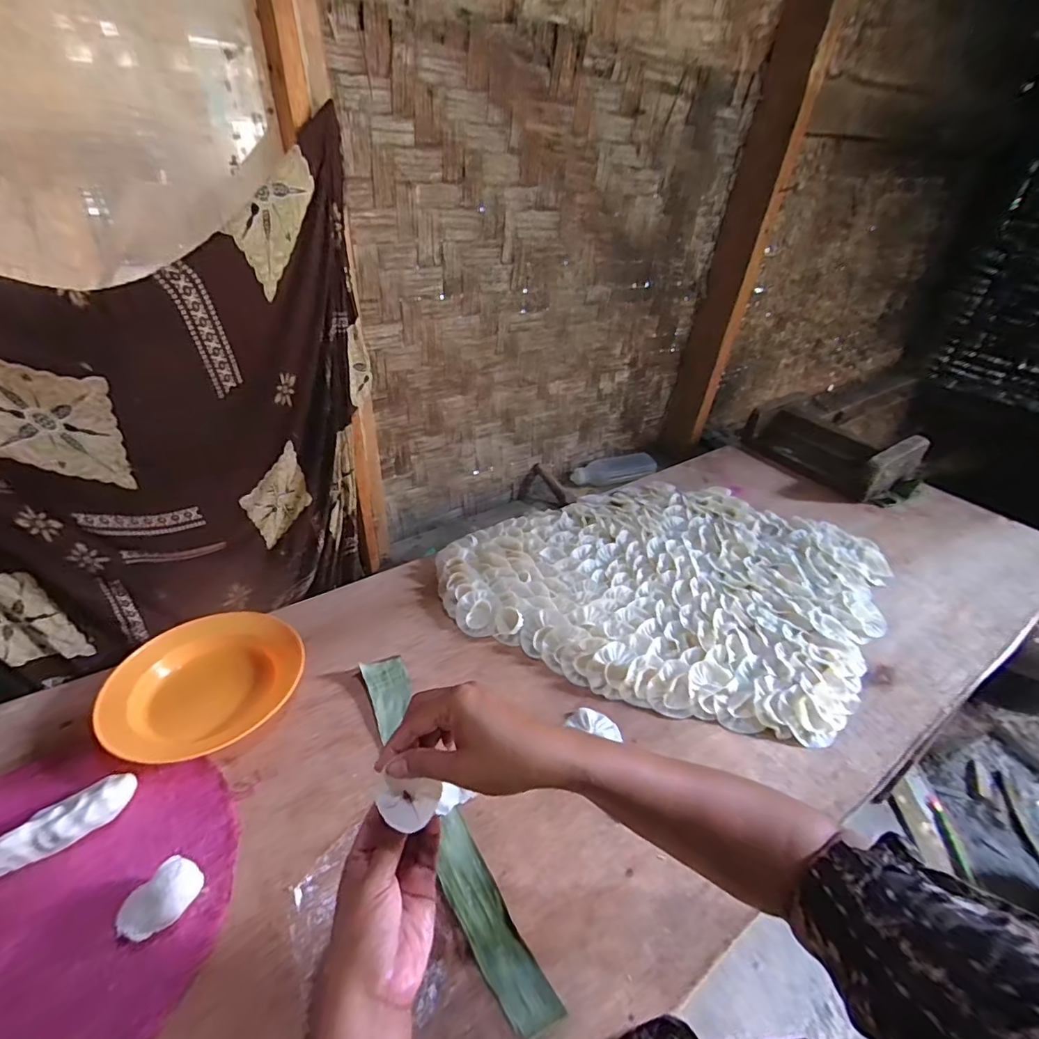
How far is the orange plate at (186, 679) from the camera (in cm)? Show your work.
Edges: (97, 741), (301, 638)
Real span ≈ 28.9 cm
Span in the image = √((301 - 97)² + (741 - 638)²) = 229 px
Focal length ≈ 500 px
Depth = focal length · real span / span in the image = 500 · 28.9 / 229 = 63.1 cm
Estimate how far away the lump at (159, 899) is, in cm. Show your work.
Edges: (118, 937), (197, 864)
Real span ≈ 9.5 cm
Span in the image = √((197 - 118)² + (937 - 864)²) = 108 px
Depth = focal length · real span / span in the image = 500 · 9.5 / 108 = 44.0 cm
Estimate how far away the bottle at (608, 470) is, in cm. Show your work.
Edges: (570, 482), (655, 461)
Real span ≈ 22.1 cm
Span in the image = √((655 - 570)² + (482 - 461)²) = 88 px
Depth = focal length · real span / span in the image = 500 · 22.1 / 88 = 125.6 cm
